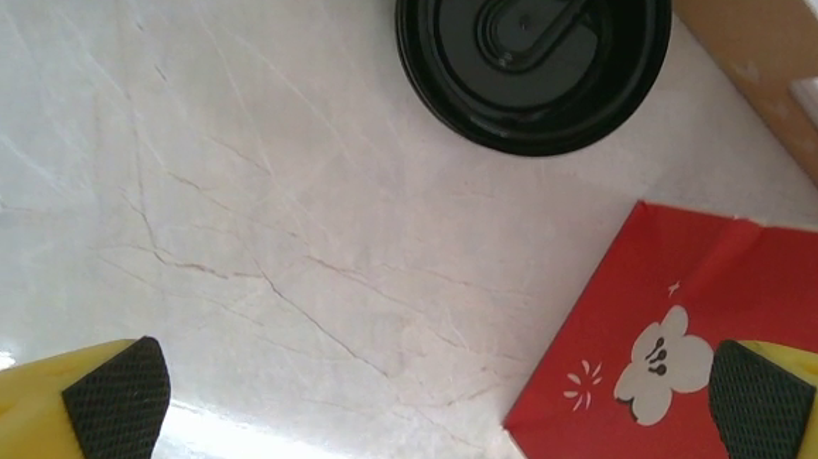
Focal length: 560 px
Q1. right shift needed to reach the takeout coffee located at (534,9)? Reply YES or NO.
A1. YES

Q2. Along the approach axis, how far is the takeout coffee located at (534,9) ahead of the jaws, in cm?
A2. 12.7cm

